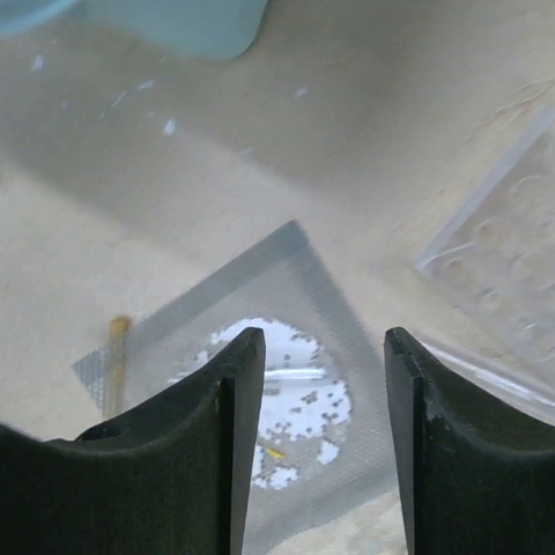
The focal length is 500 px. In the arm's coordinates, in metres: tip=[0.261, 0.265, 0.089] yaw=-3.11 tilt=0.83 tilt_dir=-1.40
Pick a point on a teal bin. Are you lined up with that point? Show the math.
Teal bin: at (182, 26)
Spot straight below the gripper: (352, 306)
Gap right in the picture ≈ -0.065 m
Gap up in the picture ≈ 0.115 m
Picture right, in the arm's axes = (cos(yaw), sin(yaw)) = (cos(-3.11), sin(-3.11)) = (-1.000, -0.032)
Picture up, in the arm's axes = (-sin(yaw), cos(yaw)) = (0.032, -1.000)
Move = gap right · picture right + gap up · picture up = -0.065 · (-1.000, -0.032) + 0.115 · (0.032, -1.000) = (0.069, -0.113) m
Target = tip + move = (0.261, 0.265) + (0.069, -0.113) = (0.330, 0.152) m
Distance to move = √(0.069² + (-0.113)²) = 0.132 m
Lined up (within 0.02 m)? 0.132 ≥ 0.02, so no
